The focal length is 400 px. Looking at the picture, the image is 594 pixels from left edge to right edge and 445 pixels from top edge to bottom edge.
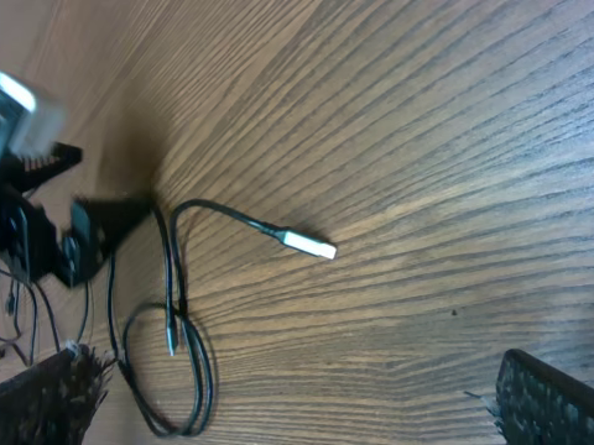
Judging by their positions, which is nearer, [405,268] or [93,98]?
[405,268]

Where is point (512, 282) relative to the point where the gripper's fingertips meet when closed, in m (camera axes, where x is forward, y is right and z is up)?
(0.066, 0.086, 0.010)

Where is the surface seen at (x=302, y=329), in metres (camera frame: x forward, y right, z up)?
(0.240, 0.003, -0.064)

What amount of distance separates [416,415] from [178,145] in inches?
9.69

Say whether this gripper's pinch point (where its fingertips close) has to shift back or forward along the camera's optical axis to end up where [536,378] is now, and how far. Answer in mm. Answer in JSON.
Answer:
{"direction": "back", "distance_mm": 17}

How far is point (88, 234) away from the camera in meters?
0.273

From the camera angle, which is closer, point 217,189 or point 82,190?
point 217,189

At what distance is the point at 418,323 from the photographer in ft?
0.623

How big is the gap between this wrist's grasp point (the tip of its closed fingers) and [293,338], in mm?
154

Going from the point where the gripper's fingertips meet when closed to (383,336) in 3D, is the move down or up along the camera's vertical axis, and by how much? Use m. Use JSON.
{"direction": "down", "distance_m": 0.024}

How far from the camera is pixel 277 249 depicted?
249 millimetres

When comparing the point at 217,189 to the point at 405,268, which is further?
the point at 217,189

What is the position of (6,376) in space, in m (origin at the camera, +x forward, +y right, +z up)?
(0.718, -0.514, -0.273)

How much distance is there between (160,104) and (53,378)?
0.289 m

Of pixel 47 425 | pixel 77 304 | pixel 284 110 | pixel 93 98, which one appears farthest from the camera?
pixel 77 304

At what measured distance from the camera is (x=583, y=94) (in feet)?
0.464

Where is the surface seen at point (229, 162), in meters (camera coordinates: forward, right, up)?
(0.275, -0.046, 0.041)

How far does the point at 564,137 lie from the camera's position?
0.146 m

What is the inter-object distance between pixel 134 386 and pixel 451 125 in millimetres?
371

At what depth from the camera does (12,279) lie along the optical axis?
0.647 metres

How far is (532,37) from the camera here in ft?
0.495

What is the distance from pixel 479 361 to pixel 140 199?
273 millimetres

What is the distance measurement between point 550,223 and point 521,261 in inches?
0.73

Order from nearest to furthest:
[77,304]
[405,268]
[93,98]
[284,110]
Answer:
[405,268], [284,110], [93,98], [77,304]

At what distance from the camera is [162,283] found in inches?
13.52

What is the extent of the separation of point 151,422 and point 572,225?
1.230ft

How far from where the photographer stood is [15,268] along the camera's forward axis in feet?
0.938
